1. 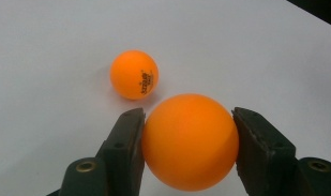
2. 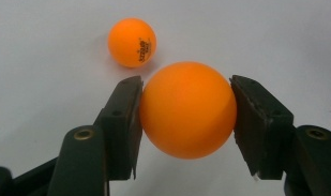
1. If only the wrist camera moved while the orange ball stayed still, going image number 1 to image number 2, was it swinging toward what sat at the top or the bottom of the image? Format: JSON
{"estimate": "the bottom"}
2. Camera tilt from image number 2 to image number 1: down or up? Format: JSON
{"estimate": "up"}
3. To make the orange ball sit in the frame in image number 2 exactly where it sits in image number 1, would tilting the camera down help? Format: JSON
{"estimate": "no"}
